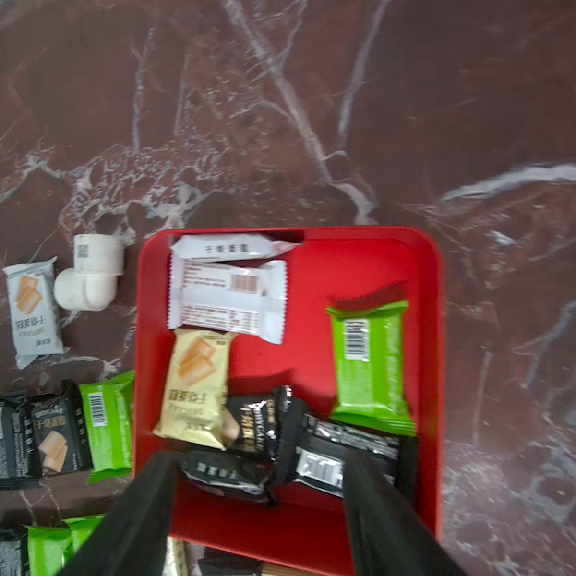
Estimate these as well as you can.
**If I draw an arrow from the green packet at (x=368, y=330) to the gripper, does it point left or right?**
left

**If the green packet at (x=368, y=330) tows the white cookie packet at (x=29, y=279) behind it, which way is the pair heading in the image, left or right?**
right

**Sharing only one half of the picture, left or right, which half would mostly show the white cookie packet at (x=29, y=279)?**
left

